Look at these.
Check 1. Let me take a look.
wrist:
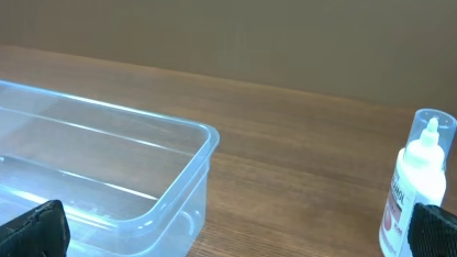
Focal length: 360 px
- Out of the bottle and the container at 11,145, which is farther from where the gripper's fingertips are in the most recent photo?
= container
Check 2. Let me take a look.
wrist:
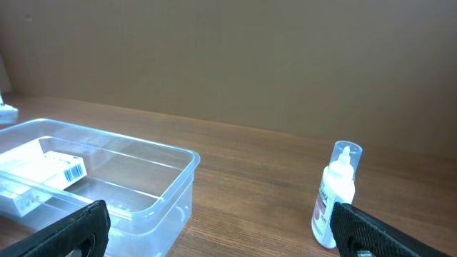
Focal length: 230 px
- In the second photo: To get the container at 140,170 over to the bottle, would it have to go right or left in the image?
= right
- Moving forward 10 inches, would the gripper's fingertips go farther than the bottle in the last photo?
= yes
